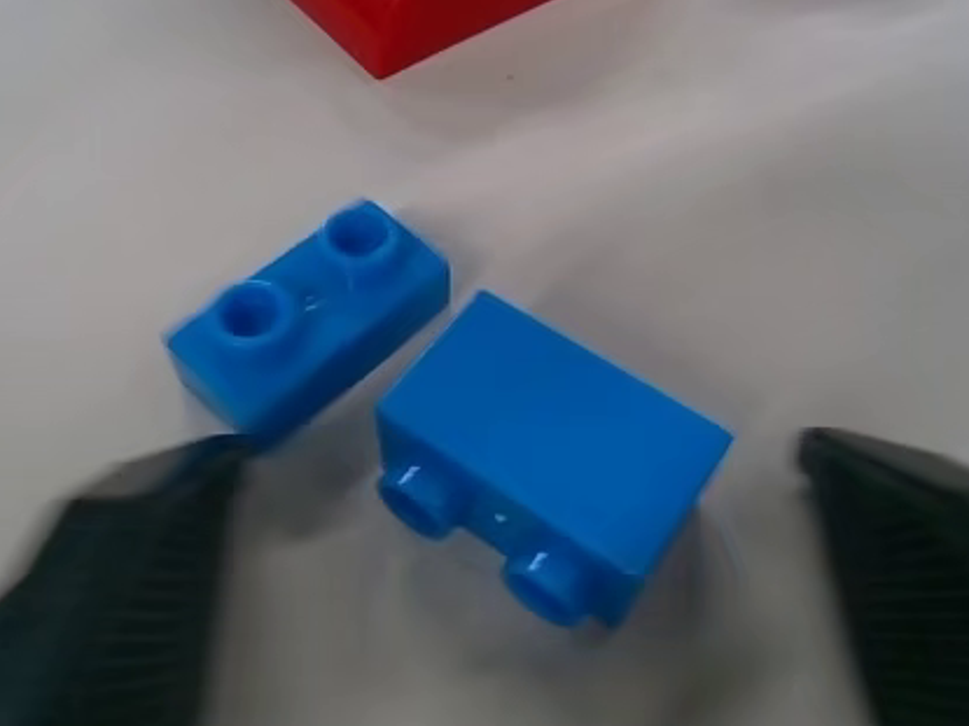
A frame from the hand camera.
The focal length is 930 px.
Would the robot find the toy brick at pixel (295, 334) narrow enough for its fingers, which open to 4 centimetres?
a) No b) Yes
Answer: b
Centring the toy brick at pixel (295, 334) horizontally in the frame: does it need to travel right or left?
a) right b) left
Answer: a
